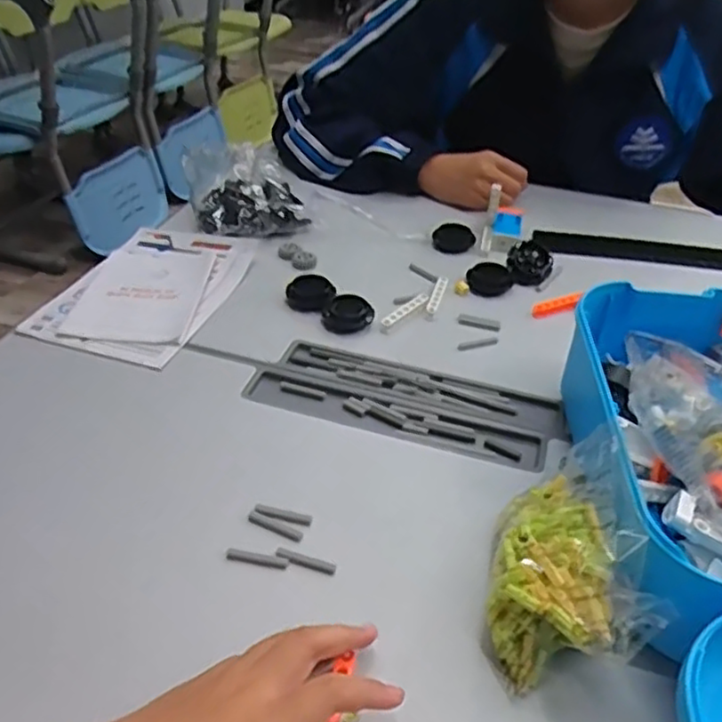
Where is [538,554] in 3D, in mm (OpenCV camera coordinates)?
(97, 106, 373)

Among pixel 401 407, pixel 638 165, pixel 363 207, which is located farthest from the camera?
pixel 638 165

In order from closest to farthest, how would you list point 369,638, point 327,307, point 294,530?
point 369,638
point 294,530
point 327,307

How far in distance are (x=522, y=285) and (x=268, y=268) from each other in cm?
25.7

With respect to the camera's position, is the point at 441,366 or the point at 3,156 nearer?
the point at 441,366

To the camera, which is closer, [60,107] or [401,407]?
[401,407]

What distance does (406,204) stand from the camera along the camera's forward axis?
2.666 feet

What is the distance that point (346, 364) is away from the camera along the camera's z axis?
1.923 feet

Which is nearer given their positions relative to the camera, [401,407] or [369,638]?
[369,638]

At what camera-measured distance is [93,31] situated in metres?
1.854

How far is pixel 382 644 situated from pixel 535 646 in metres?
0.086

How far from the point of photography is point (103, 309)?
62.0 centimetres

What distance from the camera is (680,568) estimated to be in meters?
0.344

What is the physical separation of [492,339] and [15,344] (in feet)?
1.361

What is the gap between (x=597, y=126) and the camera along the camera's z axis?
86.2cm

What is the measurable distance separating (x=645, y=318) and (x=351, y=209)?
349 mm

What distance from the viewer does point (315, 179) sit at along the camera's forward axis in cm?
85.6

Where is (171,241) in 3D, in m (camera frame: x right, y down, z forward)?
(-0.198, -0.125, 0.711)

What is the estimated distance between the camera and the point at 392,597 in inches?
16.62

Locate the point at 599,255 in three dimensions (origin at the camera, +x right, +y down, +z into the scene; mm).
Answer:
(262, -115, 747)

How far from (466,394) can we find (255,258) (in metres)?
0.265

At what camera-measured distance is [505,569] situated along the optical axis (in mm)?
379

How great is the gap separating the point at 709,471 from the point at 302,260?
1.419 ft
